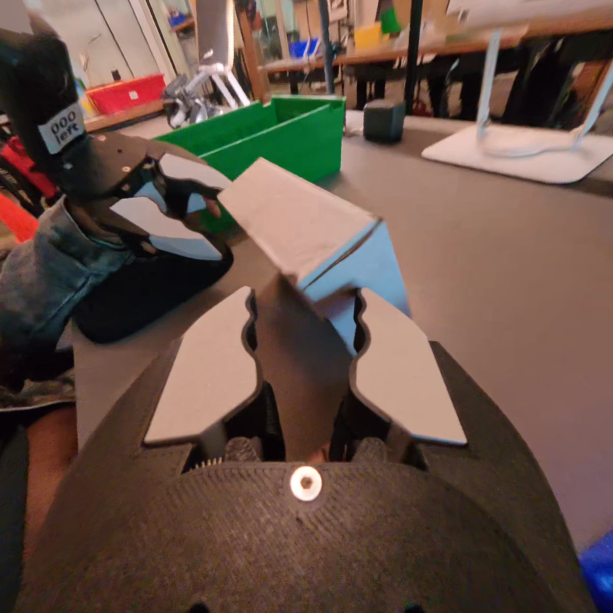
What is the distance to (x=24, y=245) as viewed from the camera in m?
0.274

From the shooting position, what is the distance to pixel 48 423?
22.3 centimetres

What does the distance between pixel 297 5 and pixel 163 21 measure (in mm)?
3858

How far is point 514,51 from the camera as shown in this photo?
1.322 m

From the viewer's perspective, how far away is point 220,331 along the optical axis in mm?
94

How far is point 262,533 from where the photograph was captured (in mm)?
43

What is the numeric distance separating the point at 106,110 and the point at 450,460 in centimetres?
216.9

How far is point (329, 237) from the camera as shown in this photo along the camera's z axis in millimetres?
132

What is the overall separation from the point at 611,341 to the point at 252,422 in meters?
0.261

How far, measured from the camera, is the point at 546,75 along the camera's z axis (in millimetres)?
1387

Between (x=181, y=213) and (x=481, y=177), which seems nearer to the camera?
(x=181, y=213)

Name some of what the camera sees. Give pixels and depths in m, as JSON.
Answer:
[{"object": "denim sleeve", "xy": [49, 272], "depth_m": 0.269}, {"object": "box", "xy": [298, 229], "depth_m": 0.146}, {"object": "green bin", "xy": [275, 139], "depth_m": 0.359}]

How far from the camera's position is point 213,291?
0.298m

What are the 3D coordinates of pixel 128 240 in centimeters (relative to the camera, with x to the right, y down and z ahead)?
(-14.9, -5.5, 21.5)

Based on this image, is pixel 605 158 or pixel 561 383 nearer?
pixel 561 383

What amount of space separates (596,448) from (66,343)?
518 millimetres

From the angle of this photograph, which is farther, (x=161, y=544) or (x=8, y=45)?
(x=8, y=45)

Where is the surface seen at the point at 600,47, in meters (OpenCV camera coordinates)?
(1.180, -1.039, 1.031)
